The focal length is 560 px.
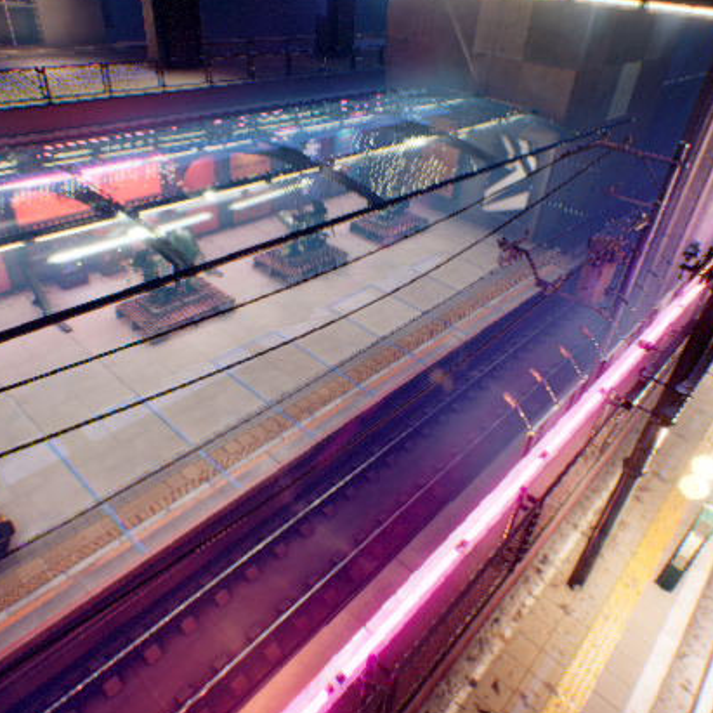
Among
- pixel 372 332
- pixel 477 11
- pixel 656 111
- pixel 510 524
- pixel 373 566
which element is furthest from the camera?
pixel 656 111

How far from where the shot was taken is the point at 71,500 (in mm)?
15579

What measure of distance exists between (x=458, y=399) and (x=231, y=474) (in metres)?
9.70

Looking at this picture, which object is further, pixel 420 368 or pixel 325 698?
pixel 420 368

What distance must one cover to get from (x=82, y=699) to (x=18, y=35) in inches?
1699

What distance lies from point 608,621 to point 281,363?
15.6 metres

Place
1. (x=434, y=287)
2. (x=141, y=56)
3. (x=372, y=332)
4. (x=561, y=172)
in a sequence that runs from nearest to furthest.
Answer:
(x=372, y=332)
(x=434, y=287)
(x=561, y=172)
(x=141, y=56)

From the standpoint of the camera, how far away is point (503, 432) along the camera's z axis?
2065cm

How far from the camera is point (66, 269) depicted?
2407 cm

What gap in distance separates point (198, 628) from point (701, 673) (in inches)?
448

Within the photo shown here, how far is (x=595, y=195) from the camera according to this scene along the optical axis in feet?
121

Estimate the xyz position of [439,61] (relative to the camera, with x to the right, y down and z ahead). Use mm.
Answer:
(4771, -16824, 31317)

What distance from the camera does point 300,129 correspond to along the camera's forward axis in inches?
879

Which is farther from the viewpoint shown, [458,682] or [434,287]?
[434,287]

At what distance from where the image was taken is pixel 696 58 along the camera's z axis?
2480 inches

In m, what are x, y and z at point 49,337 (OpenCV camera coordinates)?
(-11.78, -0.75, 21.55)

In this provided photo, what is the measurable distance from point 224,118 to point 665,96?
38.5 meters

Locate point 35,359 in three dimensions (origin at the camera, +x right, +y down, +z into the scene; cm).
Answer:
(-1165, 11, 2041)

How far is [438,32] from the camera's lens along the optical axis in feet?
101

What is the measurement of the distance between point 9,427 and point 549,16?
1140 inches

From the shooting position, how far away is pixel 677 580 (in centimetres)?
756

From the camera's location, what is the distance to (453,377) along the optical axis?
2332 centimetres

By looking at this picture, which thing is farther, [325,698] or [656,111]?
[656,111]
